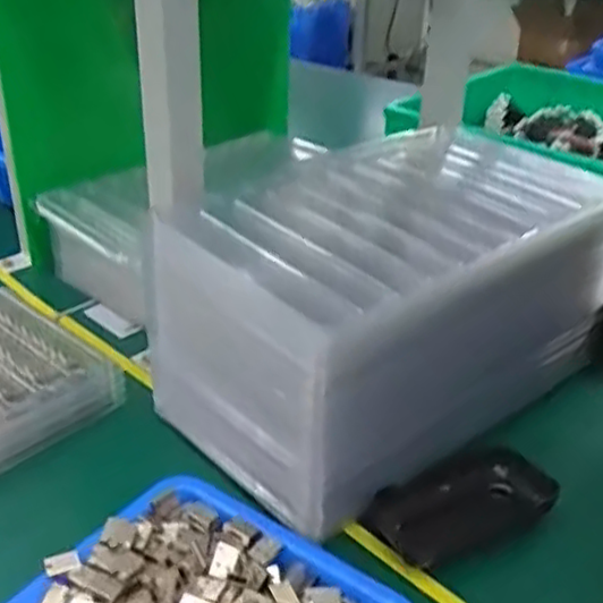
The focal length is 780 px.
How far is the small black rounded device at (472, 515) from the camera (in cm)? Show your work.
Edge pixels: (387, 545), (542, 469)
Actual span ≈ 10.3 cm
Span in pixels = √((542 − 387)² + (545 − 469)²) = 173 px
Distance = focal length × actual span ÷ span in pixels = 780 × 10.3 ÷ 173 = 46.4 cm
